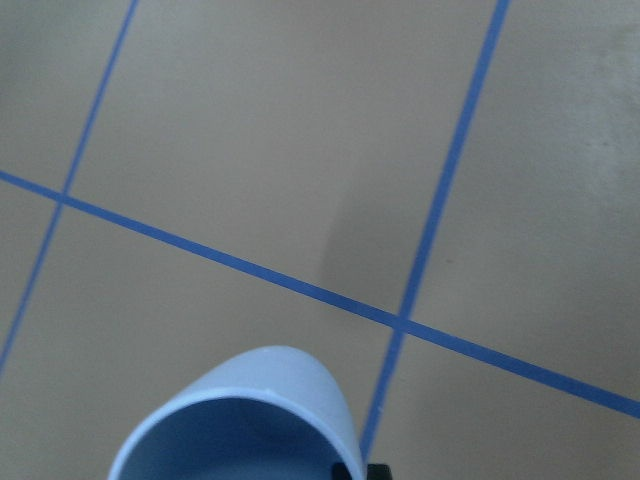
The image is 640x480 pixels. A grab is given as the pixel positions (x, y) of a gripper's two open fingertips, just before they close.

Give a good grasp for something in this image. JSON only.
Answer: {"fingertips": [[118, 235], [124, 205]]}

